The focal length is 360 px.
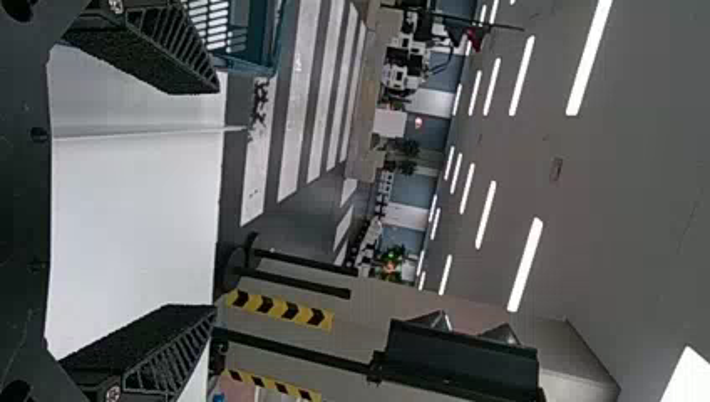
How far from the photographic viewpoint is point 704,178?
78.19 inches

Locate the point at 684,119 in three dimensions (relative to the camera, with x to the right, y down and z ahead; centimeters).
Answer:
(202.5, -49.1, 221.8)

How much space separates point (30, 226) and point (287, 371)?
9.325 ft

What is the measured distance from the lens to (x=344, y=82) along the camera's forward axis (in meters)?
5.17

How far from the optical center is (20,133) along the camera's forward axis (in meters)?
0.13

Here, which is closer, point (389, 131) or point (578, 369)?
point (578, 369)

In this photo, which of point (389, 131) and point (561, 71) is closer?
point (561, 71)

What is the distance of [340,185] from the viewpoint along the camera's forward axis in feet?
21.52

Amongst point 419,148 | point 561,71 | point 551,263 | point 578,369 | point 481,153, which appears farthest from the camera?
point 419,148

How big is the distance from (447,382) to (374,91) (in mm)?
6234

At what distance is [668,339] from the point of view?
199.3 cm

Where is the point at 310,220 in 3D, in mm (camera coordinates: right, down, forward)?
(-588, 277, 4810)

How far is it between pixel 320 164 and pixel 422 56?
5993 mm

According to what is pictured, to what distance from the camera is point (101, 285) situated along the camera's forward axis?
45.3 cm

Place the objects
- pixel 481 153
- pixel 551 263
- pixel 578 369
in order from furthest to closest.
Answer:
pixel 481 153 → pixel 551 263 → pixel 578 369

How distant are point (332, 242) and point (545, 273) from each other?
3984mm

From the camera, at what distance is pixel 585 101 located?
11.747ft

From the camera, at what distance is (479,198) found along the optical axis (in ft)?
23.65

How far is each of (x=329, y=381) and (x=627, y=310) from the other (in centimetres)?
207.6

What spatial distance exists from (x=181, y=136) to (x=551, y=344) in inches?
116.73

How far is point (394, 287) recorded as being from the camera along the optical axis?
3.18 metres

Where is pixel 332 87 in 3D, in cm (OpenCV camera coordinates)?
(-28.7, -140.3, 456.9)

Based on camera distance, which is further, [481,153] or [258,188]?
[481,153]
